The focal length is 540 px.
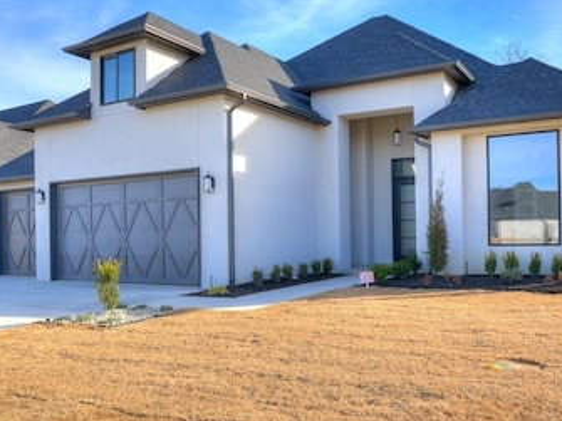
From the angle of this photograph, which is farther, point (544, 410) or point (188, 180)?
point (188, 180)

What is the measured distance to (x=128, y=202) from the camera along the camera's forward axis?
13.7m

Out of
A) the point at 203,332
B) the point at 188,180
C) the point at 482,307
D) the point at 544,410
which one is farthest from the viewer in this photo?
the point at 188,180

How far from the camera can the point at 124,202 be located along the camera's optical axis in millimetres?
13729

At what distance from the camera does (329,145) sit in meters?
14.9

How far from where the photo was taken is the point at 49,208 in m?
15.0

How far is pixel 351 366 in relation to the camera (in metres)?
5.34

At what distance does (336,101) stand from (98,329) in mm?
9552

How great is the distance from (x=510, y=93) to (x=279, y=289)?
7329 millimetres

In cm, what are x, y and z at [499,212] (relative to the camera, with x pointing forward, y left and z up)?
(1275, -516, -4)

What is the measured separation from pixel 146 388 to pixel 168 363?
35.2 inches

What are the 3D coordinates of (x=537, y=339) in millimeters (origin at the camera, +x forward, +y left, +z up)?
(6276, -2991, -1506)

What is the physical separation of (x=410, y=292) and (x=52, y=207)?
1004 centimetres

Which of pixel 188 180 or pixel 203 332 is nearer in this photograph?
pixel 203 332

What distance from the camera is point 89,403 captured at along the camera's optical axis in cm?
443

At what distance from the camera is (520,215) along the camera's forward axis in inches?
495

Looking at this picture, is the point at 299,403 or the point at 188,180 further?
the point at 188,180

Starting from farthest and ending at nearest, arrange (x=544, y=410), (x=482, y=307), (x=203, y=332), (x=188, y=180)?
(x=188, y=180), (x=482, y=307), (x=203, y=332), (x=544, y=410)

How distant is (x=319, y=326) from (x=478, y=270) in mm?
6869

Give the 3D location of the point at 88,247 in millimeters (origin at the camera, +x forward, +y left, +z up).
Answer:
(14467, 5187, -994)

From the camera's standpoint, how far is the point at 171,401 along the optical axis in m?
4.39

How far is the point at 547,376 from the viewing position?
4818 mm

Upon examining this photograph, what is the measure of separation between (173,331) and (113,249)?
7201 millimetres
